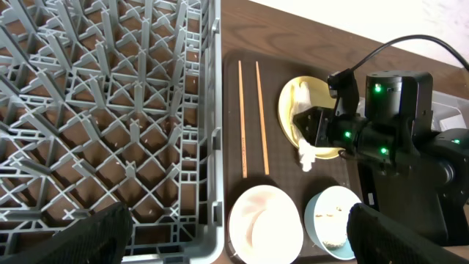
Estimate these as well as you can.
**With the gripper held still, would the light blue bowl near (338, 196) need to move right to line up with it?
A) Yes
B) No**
B

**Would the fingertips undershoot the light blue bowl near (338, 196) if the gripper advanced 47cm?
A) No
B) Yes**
A

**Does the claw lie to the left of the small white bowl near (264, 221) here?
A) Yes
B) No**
A

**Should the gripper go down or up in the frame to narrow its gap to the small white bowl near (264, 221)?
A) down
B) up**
A

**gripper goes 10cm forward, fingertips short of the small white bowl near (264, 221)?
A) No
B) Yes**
B

